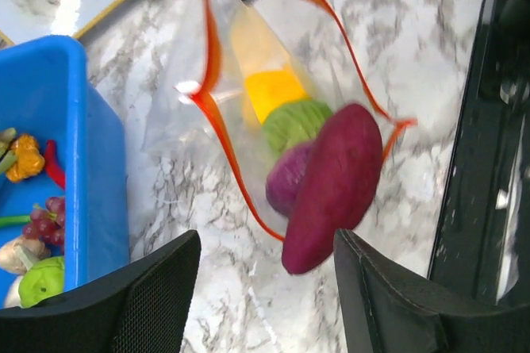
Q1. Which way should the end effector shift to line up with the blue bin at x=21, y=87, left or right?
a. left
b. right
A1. a

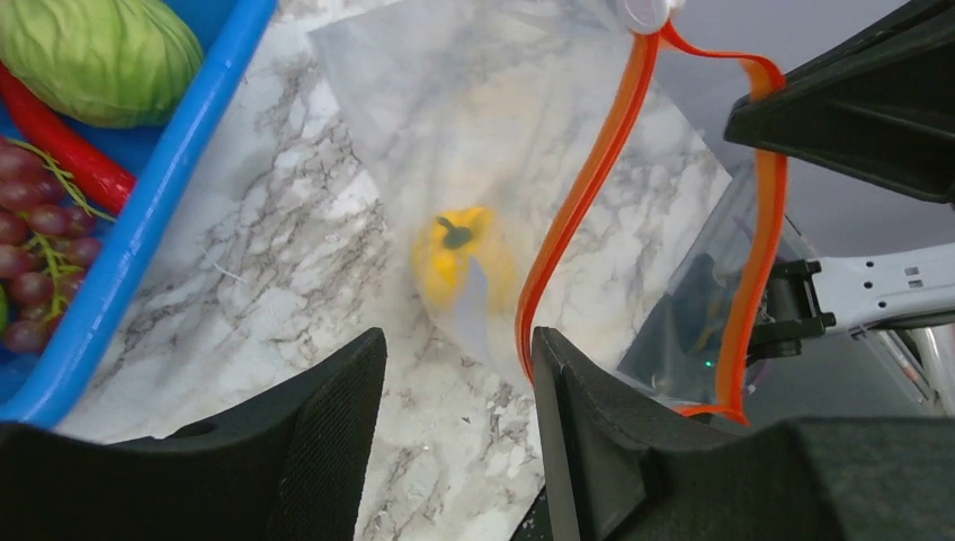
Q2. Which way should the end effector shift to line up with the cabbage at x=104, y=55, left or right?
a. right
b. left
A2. b

